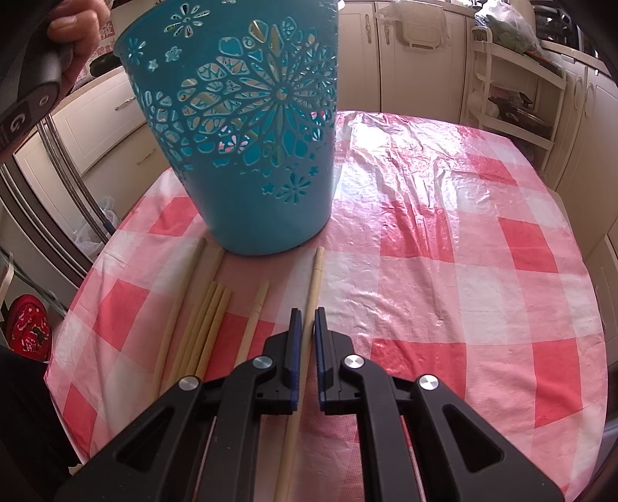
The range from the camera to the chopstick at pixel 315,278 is 14.5 cm.
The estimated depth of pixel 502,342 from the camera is 9.8 cm.
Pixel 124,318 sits 14.1 cm from the camera.
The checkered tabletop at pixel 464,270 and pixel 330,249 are 9.3 cm apart.
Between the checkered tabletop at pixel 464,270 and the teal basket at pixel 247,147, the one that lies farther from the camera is the checkered tabletop.
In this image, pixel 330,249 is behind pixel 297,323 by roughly 5.1 cm.
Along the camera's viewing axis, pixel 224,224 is 13.9 cm out.
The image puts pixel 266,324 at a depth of 13.1 cm.
